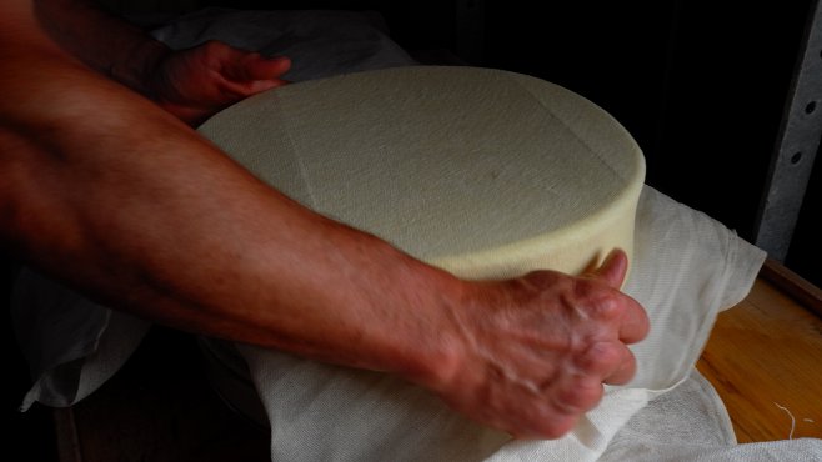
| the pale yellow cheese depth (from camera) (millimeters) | 862 |
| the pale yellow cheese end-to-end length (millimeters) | 310 |
